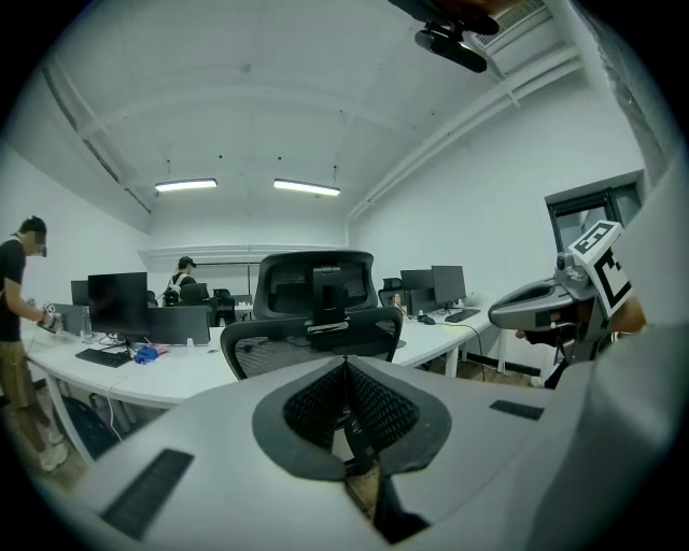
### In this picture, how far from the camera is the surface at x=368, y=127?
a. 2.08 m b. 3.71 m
a

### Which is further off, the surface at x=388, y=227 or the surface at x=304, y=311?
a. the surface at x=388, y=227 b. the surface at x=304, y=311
a

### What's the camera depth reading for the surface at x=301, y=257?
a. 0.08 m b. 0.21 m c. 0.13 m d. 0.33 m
d

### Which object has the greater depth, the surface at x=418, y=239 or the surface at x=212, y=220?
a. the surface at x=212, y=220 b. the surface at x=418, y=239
a

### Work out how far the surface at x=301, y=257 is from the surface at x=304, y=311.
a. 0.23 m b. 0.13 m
b

